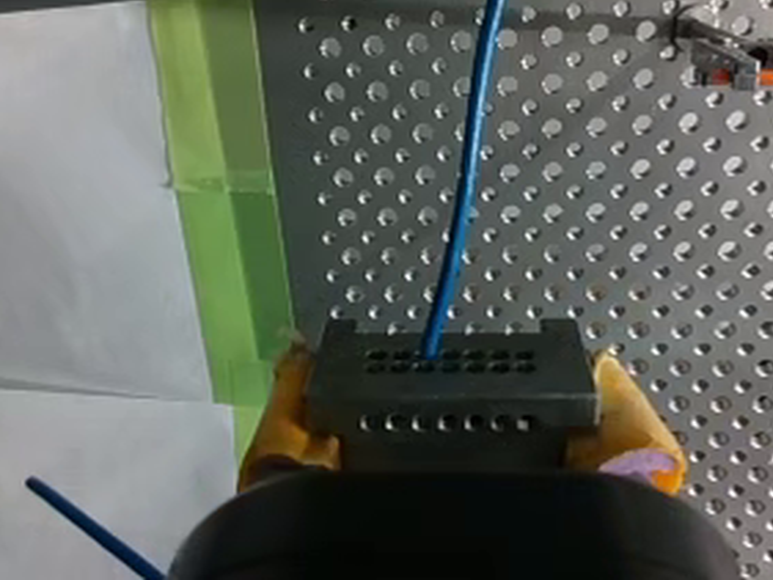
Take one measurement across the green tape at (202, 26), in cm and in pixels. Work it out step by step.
Actual span ≈ 4.8 cm
Opposite edges: (184, 219), (276, 204)
Span in pixels = √((276 - 184)² + (219 - 204)²) = 93 px
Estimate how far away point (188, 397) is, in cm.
45.0
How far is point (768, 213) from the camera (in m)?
0.379
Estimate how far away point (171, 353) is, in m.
0.442
